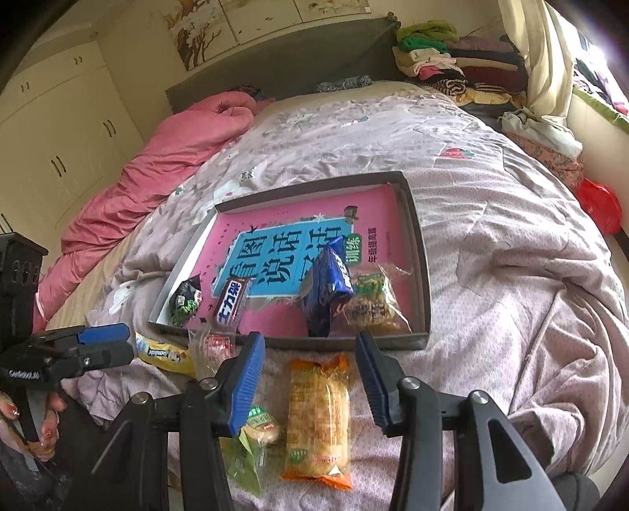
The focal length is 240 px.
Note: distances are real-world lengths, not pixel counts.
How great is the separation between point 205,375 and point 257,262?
0.505 feet

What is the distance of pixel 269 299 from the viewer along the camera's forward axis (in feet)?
0.814

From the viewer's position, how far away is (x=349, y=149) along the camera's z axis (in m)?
0.466

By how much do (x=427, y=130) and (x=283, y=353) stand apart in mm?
571

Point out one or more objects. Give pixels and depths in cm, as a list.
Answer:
- blue packet (326, 289): 16.6 cm
- tray (418, 251): 20.6 cm
- orange cracker packet (318, 416): 14.7 cm

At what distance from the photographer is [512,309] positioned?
0.536 ft

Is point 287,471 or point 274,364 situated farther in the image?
point 274,364

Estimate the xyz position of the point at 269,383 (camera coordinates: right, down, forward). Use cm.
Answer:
(-3.8, 9.7, 19.9)

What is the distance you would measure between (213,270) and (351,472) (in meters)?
0.284

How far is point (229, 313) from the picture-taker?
226 millimetres

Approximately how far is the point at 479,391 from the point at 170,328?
10.67 inches

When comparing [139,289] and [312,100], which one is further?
[312,100]

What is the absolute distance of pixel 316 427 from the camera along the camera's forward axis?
0.469ft

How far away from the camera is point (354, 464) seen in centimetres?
13.3

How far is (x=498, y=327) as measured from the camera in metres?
0.152

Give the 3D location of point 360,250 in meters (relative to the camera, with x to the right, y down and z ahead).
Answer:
(0.052, -0.025, 0.252)

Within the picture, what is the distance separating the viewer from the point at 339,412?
15.0cm

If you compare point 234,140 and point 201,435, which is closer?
point 201,435
